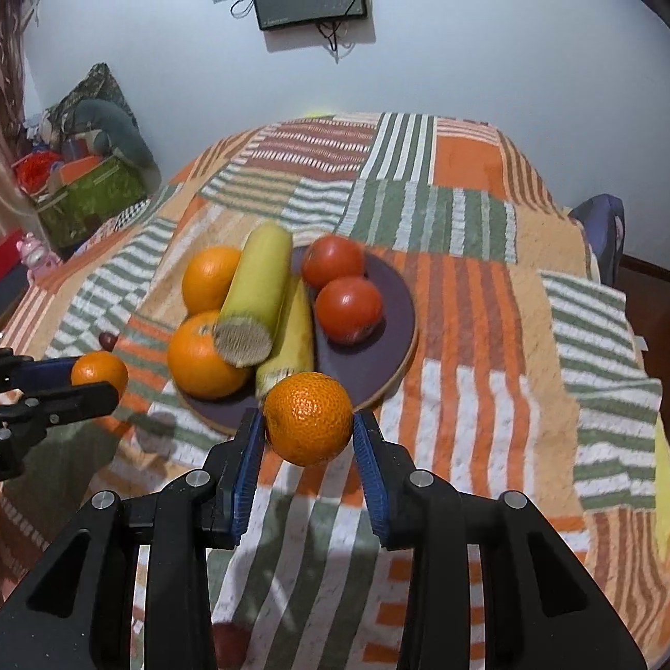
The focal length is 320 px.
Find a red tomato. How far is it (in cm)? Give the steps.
Position in the image: (347, 305)
Edges: (321, 325), (379, 292)
Span in pixels = sqrt((379 - 321)^2 + (325 - 292)^2) = 67 px
Actual span: about 4.4 cm
Depth = focal length * actual span / span in pixels = 320 * 4.4 / 67 = 21.0 cm
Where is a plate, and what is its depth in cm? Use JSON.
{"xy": [370, 366], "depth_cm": 19.9}
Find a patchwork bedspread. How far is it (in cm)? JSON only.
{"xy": [525, 389], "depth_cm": 17.5}
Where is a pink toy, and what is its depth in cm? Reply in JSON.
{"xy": [41, 261], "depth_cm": 70.2}
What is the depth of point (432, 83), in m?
0.814
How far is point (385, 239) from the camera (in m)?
0.349
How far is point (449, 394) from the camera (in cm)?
18.1
